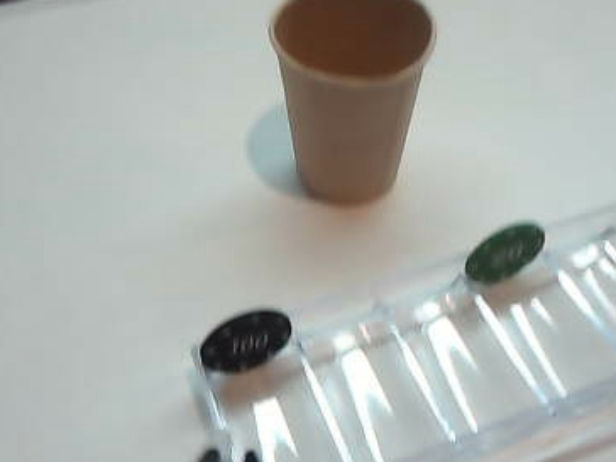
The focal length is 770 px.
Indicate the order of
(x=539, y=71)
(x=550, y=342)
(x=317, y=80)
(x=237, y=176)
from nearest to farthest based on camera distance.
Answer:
(x=317, y=80)
(x=550, y=342)
(x=237, y=176)
(x=539, y=71)

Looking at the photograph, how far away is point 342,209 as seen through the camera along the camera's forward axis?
1.260 ft

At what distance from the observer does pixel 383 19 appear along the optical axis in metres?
0.355

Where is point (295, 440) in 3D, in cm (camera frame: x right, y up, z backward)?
(-0.5, -8.2, -30.9)

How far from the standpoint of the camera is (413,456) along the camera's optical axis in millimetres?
304

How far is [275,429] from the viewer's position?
31.2 cm

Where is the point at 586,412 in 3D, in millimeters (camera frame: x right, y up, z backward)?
(111, -72, -316)

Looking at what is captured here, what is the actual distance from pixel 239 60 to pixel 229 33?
0.028 m

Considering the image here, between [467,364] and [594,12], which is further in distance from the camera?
[594,12]

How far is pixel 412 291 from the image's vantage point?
1.157 ft

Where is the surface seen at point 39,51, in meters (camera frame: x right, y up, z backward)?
(-0.165, 0.110, -0.466)

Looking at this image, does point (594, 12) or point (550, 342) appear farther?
point (594, 12)

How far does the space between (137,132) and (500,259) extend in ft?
0.677

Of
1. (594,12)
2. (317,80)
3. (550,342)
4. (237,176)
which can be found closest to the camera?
(317,80)

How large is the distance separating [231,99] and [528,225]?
0.191 meters

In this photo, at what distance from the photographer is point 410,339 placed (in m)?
0.337

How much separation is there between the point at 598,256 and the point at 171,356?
20.1 cm

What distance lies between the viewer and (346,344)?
1.102ft

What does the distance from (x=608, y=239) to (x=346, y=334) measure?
5.41 inches

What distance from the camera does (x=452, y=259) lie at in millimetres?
364

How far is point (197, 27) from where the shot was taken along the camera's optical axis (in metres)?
0.481

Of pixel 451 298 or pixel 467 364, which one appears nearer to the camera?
pixel 467 364
